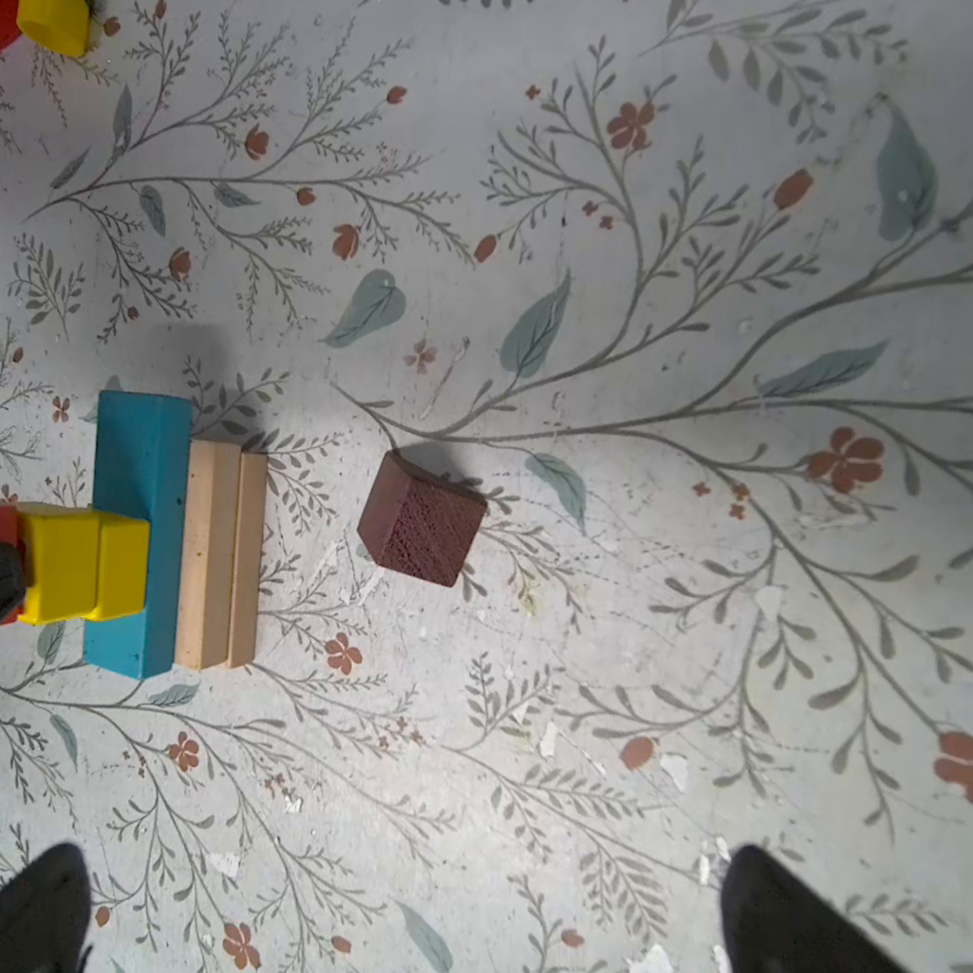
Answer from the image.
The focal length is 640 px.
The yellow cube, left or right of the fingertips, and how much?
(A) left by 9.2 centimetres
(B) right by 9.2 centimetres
A
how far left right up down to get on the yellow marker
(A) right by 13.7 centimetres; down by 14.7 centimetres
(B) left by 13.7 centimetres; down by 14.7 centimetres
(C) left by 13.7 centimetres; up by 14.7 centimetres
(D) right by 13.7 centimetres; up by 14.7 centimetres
C
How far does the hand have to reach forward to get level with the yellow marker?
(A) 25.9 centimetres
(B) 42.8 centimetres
A
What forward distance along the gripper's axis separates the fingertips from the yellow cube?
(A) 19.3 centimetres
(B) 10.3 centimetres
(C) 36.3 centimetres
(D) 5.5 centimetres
B
